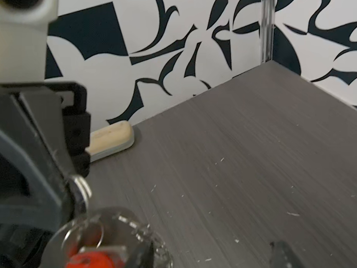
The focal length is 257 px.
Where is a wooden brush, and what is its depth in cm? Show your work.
Pixel: (111, 140)
Endpoints: (104, 127), (115, 153)
Size in the image = sqrt((115 - 104)**2 + (153 - 127)**2) = 28 px
True size ~ 6.9 cm
Distance from the camera = focal length * true size / size in the image = 257 * 6.9 / 28 = 63.3 cm
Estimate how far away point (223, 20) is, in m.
0.81
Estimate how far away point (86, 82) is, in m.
0.67
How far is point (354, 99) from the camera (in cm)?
71.1
